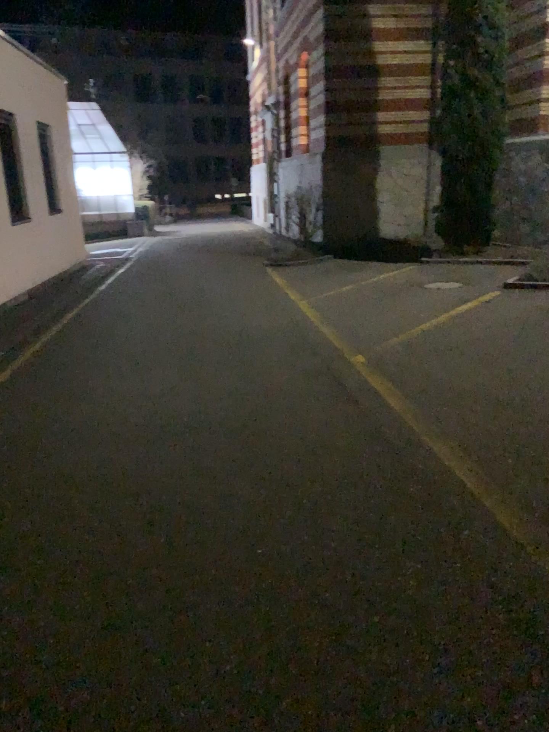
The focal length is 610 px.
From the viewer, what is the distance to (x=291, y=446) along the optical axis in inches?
142

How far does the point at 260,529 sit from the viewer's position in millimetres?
2779

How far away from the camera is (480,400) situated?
161 inches

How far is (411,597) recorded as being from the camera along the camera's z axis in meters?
2.25

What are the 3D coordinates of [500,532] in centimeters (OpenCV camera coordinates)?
(96, 73, 256)

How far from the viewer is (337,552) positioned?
2.56m

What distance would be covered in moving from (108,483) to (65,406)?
1.42 meters

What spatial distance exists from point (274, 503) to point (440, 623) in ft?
3.52

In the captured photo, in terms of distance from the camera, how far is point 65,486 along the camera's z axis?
10.7 ft

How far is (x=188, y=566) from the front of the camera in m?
2.53

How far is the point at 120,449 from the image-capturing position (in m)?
3.73

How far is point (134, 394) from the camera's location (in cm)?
466

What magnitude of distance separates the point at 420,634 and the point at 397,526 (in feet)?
2.21

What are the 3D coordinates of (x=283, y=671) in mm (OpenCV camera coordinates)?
(32, 1013, 1956)

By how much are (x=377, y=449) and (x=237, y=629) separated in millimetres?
1588

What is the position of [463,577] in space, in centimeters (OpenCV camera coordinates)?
(73, 85, 233)

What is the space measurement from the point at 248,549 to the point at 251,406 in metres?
1.73
